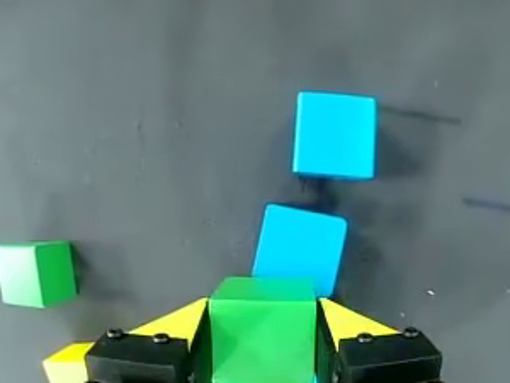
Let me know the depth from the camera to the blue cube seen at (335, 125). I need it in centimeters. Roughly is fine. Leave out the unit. 13
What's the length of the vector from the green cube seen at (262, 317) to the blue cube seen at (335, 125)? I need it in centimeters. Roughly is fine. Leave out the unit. 7
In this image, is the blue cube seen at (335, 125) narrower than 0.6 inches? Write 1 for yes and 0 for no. 0
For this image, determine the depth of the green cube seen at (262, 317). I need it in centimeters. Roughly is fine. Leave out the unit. 9
